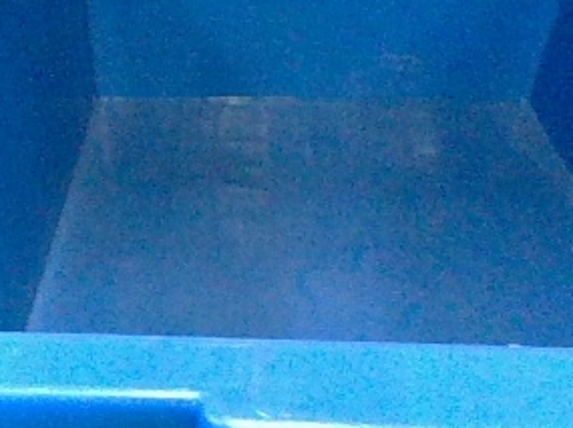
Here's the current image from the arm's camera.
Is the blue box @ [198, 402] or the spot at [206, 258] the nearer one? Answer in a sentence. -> The blue box @ [198, 402] sits closer.
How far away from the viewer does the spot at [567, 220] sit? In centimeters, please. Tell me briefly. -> About 50.1 centimeters from the camera.
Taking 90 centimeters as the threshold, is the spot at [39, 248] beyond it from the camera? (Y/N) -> N.
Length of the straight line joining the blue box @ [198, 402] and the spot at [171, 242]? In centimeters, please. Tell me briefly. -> Just about 33.6 centimeters.
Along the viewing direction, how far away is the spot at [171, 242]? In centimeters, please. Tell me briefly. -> Approximately 46.0 centimeters.
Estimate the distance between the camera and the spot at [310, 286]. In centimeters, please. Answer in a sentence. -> It's roughly 43.6 centimeters from the lens.
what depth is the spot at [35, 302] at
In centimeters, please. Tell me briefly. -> Maybe 40.4 centimeters.
